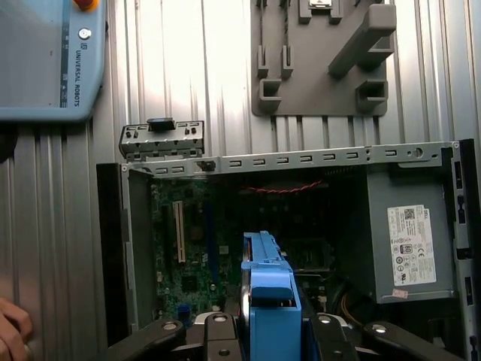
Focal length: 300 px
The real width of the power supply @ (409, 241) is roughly 12 cm.
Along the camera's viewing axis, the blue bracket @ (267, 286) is 12 cm out.
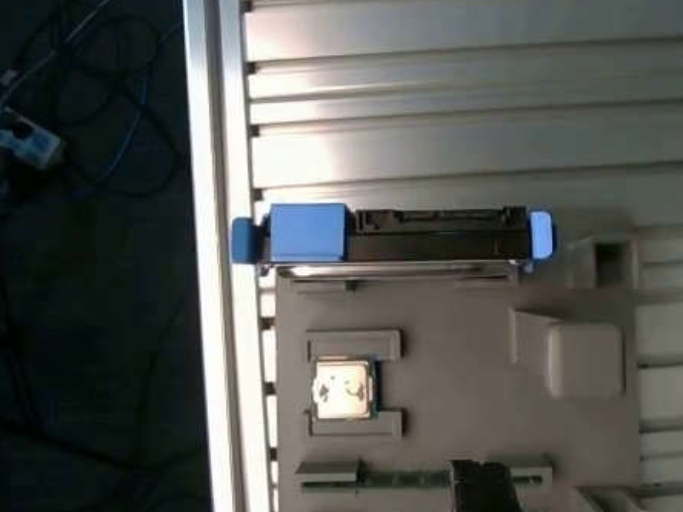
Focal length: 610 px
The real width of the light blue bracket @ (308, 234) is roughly 3 cm.
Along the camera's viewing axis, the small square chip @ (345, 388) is 35 cm out.
